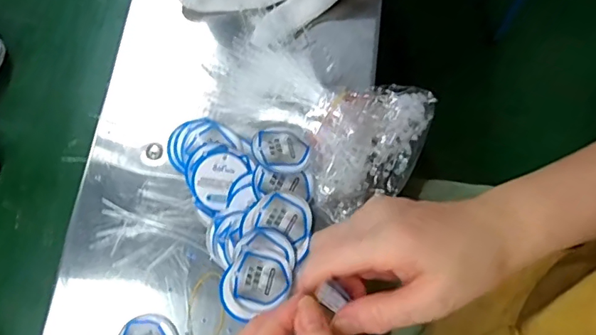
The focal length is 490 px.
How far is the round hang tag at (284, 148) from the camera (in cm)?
40.5
